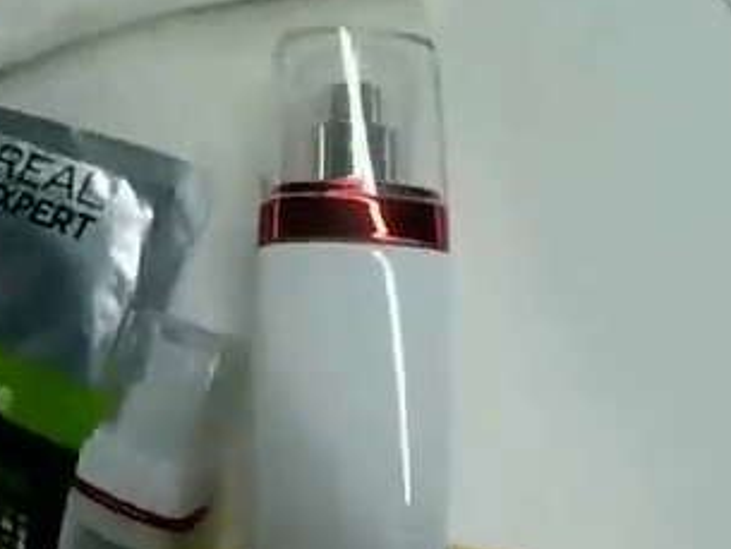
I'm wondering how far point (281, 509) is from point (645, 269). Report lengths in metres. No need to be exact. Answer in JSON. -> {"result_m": 0.12}
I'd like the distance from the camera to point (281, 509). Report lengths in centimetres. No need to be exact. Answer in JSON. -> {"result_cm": 9}
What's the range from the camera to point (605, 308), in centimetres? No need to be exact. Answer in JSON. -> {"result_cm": 14}
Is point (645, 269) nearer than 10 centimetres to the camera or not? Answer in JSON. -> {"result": false}
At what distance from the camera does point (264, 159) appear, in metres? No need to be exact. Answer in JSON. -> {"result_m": 0.13}
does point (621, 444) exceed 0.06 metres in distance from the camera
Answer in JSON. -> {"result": true}
